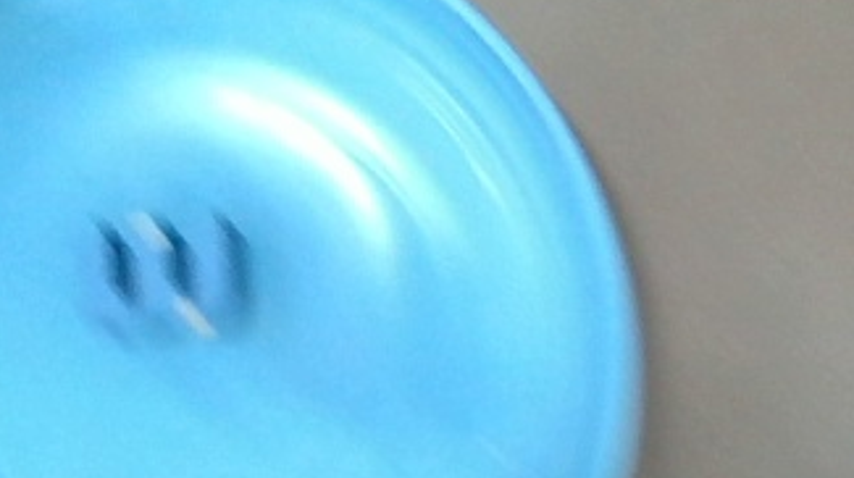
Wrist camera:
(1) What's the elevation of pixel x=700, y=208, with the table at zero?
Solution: 0.000 m
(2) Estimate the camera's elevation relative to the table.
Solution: 0.231 m
